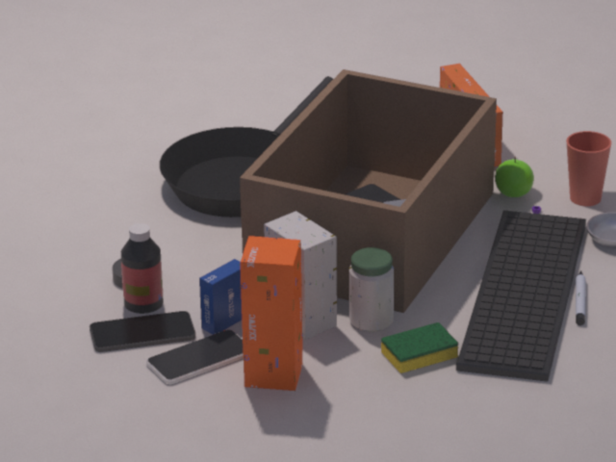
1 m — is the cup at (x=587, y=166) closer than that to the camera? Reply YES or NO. NO
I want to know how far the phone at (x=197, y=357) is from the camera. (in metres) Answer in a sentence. The estimated depth of the phone at (x=197, y=357) from the camera is 3.14 m.
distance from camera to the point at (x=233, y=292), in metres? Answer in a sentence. By my estimate, the point at (x=233, y=292) is 3.20 m from the camera.
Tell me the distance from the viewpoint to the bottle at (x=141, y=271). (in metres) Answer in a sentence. The image puts the bottle at (x=141, y=271) at a depth of 3.22 m.
